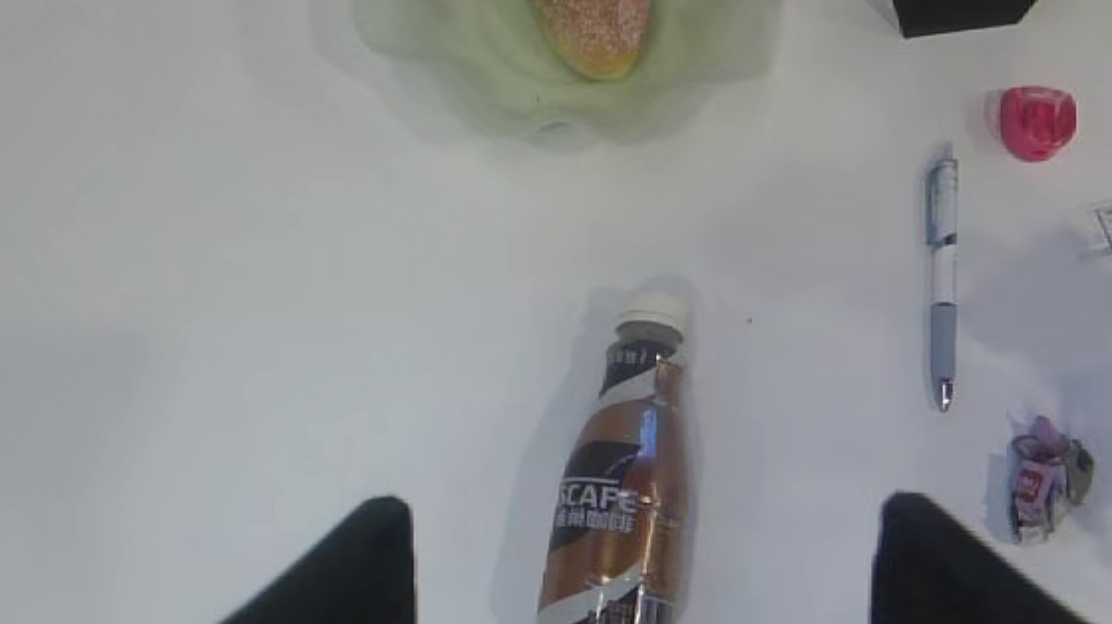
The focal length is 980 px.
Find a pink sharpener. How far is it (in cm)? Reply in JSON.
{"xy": [1037, 116], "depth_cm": 53.2}
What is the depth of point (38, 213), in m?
0.482
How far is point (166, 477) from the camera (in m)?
0.451
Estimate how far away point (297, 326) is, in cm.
47.7
